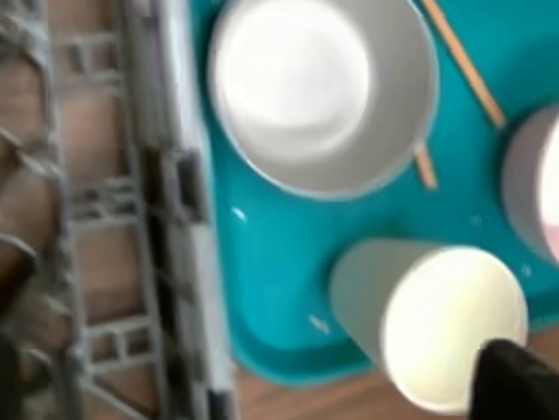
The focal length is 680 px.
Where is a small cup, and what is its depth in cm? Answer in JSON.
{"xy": [424, 298], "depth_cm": 31.0}
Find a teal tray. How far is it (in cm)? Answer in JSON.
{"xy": [545, 21], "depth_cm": 43.1}
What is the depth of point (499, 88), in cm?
42.0
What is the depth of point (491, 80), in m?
0.417
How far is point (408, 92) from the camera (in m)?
0.361
